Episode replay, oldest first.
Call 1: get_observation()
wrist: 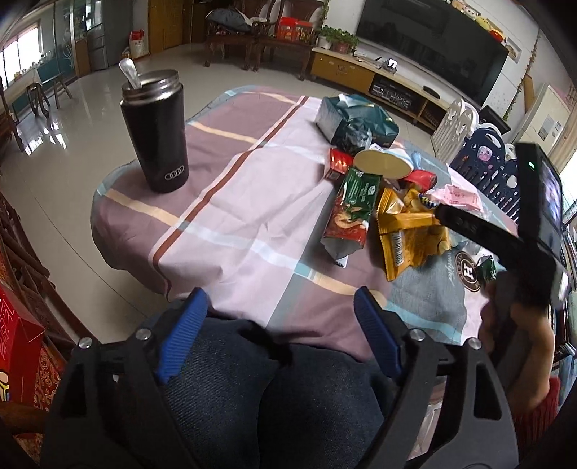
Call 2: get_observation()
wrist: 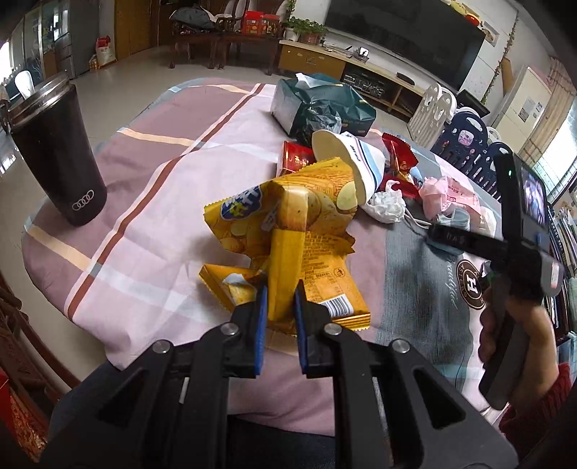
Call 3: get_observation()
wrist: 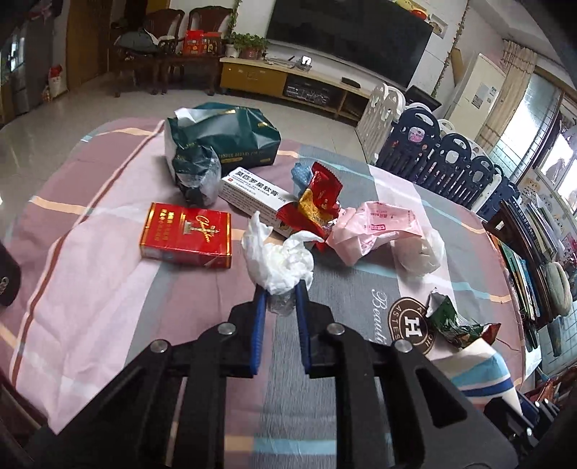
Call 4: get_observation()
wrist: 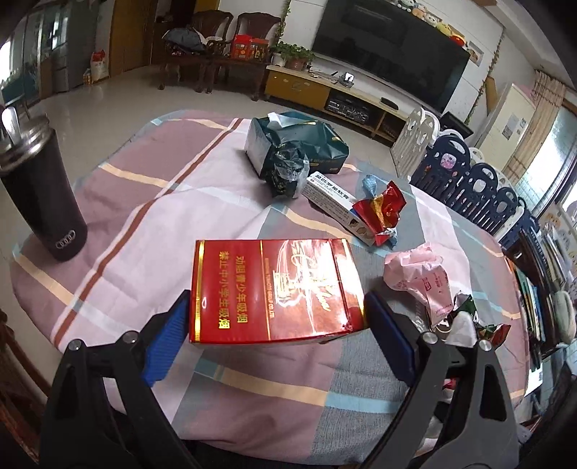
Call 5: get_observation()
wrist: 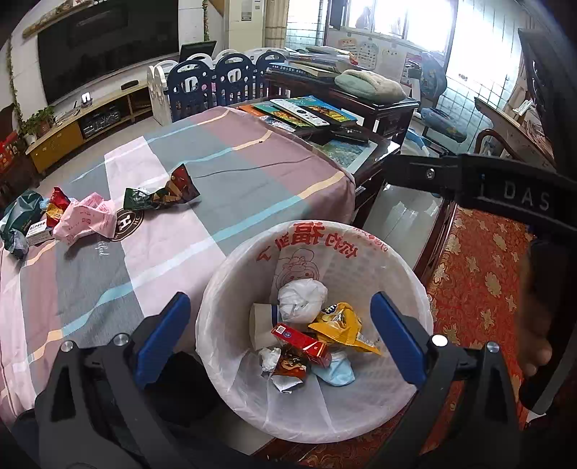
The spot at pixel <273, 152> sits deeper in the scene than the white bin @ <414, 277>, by nineteen centimetres.
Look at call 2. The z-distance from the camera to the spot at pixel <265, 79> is one hundred seventy-three centimetres.
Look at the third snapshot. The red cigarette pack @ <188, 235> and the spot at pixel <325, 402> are twenty centimetres apart.
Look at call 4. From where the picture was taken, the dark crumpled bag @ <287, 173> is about twenty-seven centimetres away.
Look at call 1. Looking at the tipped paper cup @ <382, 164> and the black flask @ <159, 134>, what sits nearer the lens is the black flask.
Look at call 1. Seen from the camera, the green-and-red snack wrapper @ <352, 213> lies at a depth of twenty-four centimetres.
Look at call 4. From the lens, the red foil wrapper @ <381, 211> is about twenty-nine centimetres away.
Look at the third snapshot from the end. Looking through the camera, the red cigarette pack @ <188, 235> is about twenty centimetres away.
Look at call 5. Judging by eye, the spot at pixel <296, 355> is thirty-one centimetres from the camera.
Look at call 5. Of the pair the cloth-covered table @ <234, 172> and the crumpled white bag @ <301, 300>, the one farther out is the cloth-covered table.
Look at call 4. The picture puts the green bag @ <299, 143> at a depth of thirty-one centimetres.
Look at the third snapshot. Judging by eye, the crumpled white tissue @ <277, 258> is twelve centimetres from the camera.
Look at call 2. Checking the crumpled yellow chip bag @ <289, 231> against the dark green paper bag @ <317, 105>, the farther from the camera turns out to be the dark green paper bag.
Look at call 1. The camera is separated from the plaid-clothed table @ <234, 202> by twenty-eight centimetres.
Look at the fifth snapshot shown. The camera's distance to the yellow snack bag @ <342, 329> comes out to twenty-nine centimetres.
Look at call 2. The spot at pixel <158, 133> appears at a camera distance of twenty-seven centimetres.
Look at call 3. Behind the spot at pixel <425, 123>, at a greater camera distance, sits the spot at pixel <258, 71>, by fifty-four centimetres.
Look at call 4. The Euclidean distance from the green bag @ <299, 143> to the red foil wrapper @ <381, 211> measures fifteen centimetres.
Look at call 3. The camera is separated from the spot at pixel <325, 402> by fifteen centimetres.
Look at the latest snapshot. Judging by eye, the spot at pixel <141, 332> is seven centimetres from the camera.
